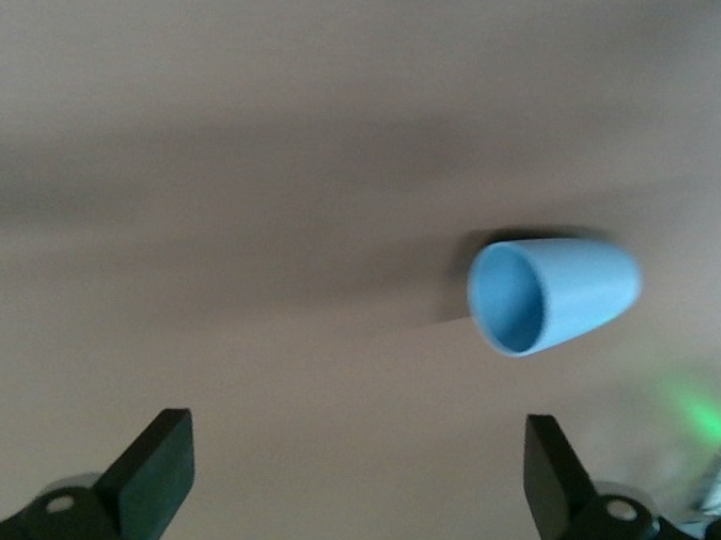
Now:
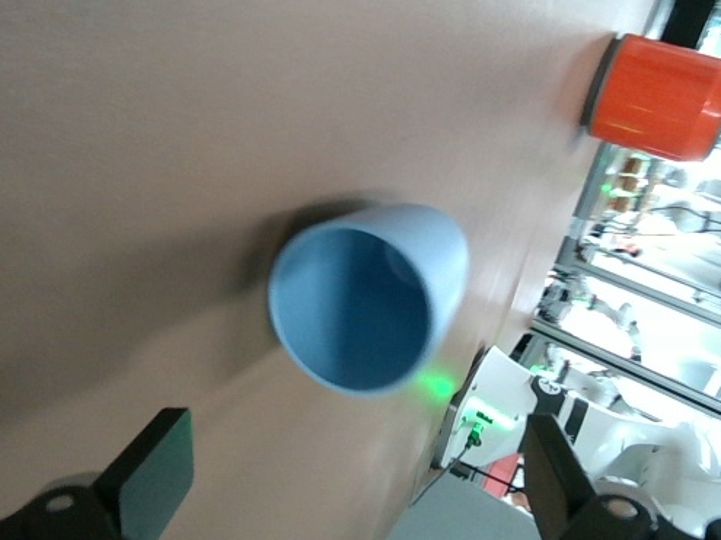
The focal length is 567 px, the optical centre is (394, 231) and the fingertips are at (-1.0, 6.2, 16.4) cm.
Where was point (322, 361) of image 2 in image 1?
[496, 333]
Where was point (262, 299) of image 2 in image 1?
[463, 283]
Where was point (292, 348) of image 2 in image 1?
[482, 319]
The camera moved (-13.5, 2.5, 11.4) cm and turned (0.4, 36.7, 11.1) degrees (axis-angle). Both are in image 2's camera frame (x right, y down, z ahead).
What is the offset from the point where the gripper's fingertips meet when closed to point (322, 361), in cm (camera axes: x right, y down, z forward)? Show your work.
Match in image 1: (496, 333)
Lens distortion: small
Corrected for the turn = (496, 333) rotated by (-0.4, -36.7, -11.1) degrees = (135, 361)
Disparity in x = 135 - 322 = -187 px
Pixels from centre = 135 - 394 = -259 px
Depth = (focal length * move right - pixels from centre * move ahead) / disparity = (567 * (-13.5) - (-259) * 11.4) / (-187) = (-7654.5 - (-2952.6)) / (-187) = -4701.9 / (-187) = 25.1 cm
Right of the camera = (x - centre x) * depth / focal length = (322 - 394) * 25.1 / 567 = -3.2 cm
Down from the camera = (y - centre y) * depth / focal length = (361 - 231) * 25.1 / 567 = 5.8 cm
Offset = (right, down, depth) - fingertips = (-3.2, 5.8, 25.1) - (-1.0, 6.2, 16.4) = (-2.2, -0.4, 8.7) cm
Would closing now pinch that exact spot? no
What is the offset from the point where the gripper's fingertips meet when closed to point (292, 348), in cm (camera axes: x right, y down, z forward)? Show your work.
Match in image 1: (482, 319)
Lens distortion: small
Corrected for the turn = (482, 319) rotated by (-0.4, -36.7, -11.1) degrees = (116, 351)
Disparity in x = 116 - 292 = -176 px
Pixels from centre = 116 - 394 = -278 px
Depth = (focal length * move right - pixels from centre * move ahead) / disparity = (567 * (-13.5) - (-278) * 11.4) / (-176) = (-7654.5 - (-3169.2)) / (-176) = -4485.3 / (-176) = 25.5 cm
Right of the camera = (x - centre x) * depth / focal length = (292 - 394) * 25.5 / 567 = -4.6 cm
Down from the camera = (y - centre y) * depth / focal length = (348 - 231) * 25.5 / 567 = 5.3 cm
Offset = (right, down, depth) - fingertips = (-4.6, 5.3, 25.5) - (-1.0, 6.2, 16.4) = (-3.6, -0.9, 9.1) cm
Would closing now pinch that exact spot? no
